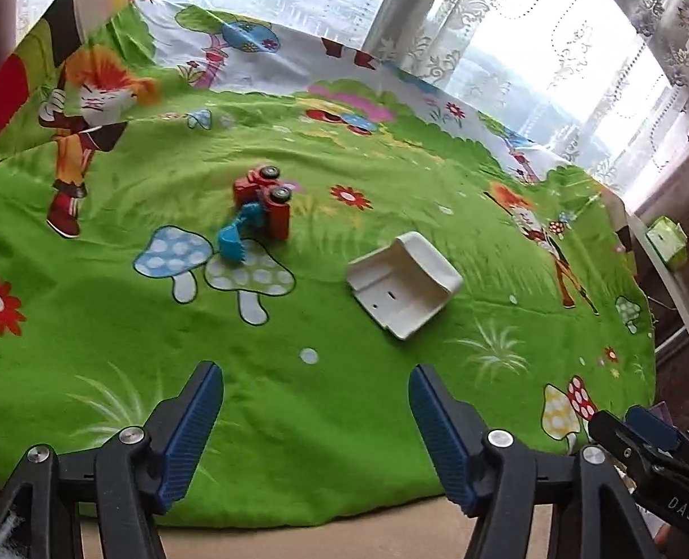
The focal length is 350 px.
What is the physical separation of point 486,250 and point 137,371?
0.342m

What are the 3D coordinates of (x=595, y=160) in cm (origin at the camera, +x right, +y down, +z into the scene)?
(64.8, -29.5, 68.3)

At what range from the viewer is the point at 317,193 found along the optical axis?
0.299 metres

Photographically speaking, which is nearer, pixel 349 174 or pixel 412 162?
pixel 349 174

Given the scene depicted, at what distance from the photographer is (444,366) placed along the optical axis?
0.760ft

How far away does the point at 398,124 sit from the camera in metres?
0.508

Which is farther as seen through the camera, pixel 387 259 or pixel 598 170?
pixel 598 170

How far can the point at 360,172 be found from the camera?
0.356m

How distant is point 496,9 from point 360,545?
778 mm

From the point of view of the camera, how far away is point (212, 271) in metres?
0.202

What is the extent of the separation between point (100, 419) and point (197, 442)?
0.075m

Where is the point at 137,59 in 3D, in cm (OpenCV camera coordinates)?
(-23.5, -25.9, 29.3)

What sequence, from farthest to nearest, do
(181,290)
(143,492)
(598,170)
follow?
(598,170)
(181,290)
(143,492)

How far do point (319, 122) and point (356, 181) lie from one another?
0.123 meters

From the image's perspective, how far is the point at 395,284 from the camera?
252 millimetres

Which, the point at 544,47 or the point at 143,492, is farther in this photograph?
the point at 544,47

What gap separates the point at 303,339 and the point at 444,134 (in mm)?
497

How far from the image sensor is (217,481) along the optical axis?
5.07 inches

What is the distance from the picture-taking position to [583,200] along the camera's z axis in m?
0.521

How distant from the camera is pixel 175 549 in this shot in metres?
0.098

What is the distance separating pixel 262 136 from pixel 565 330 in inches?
15.43

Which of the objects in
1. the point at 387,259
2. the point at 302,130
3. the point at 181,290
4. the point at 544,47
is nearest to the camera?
the point at 181,290

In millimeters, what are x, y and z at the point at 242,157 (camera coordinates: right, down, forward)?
(-89, -109, 290)
